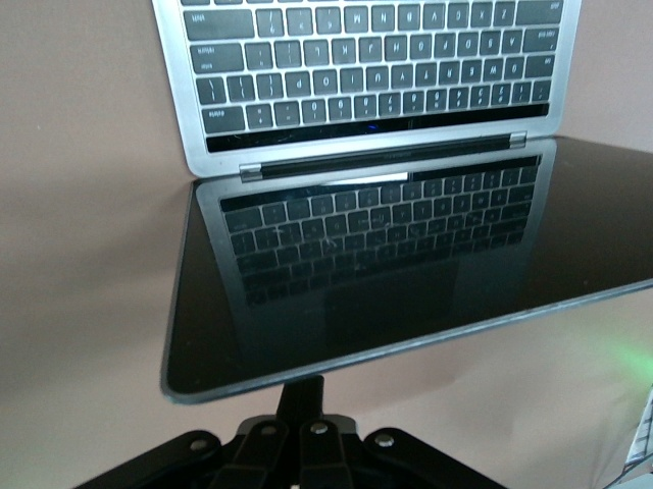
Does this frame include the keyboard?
Yes.
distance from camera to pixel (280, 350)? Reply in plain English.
The image puts pixel (280, 350) at a depth of 0.110 m.
